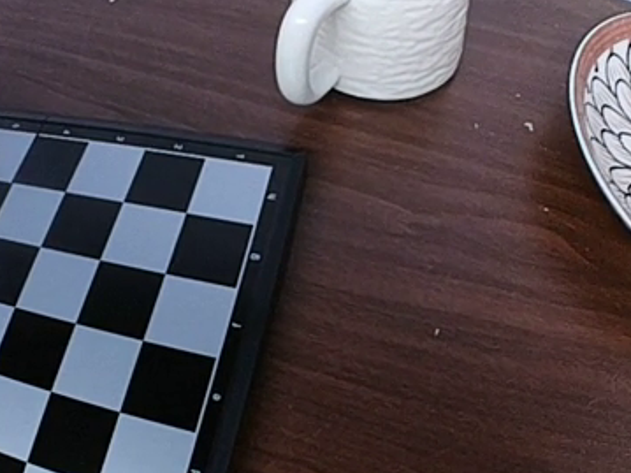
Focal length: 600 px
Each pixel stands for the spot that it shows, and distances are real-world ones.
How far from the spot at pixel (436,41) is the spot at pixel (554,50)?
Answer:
roughly 11.4 centimeters
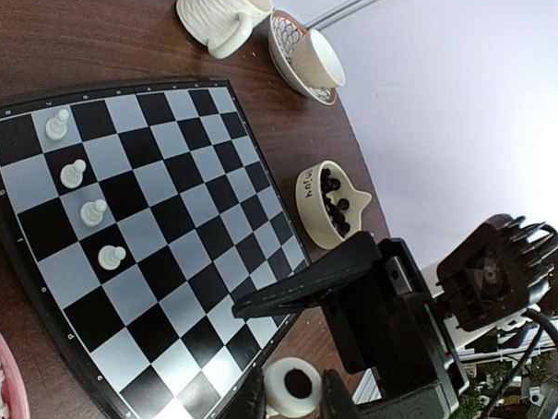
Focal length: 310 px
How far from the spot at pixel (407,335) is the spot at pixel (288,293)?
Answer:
roughly 6.7 centimeters
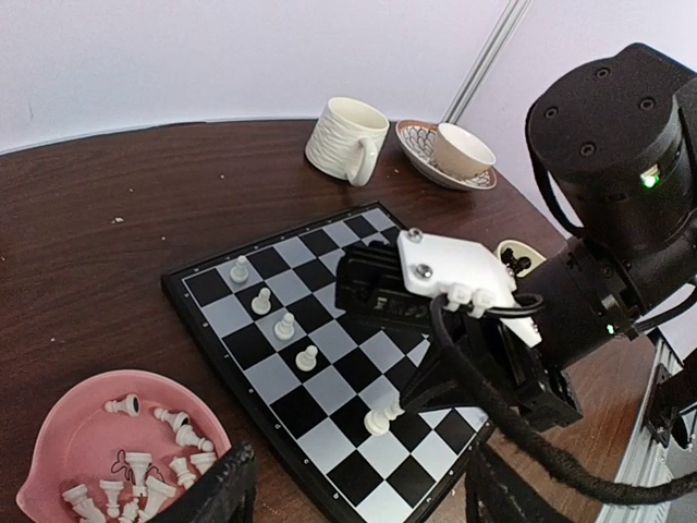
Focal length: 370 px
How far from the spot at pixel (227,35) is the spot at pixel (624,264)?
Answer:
roughly 52.6 centimeters
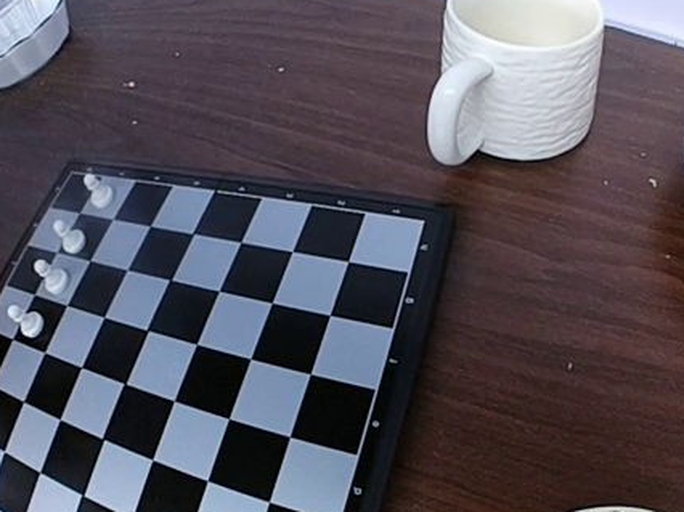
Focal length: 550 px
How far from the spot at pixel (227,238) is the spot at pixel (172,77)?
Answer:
roughly 20.2 centimeters
